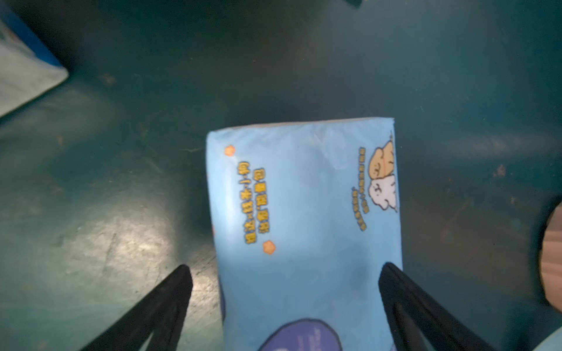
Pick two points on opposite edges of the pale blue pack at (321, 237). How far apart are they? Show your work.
Real size: about 9.6 cm
Edges: (214, 244), (401, 232)
Size in pixels = sqrt((401 - 214)^2 + (244 - 232)^2) = 187 px
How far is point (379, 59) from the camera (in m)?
0.173
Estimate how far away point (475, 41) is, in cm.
21.3
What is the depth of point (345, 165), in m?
0.092
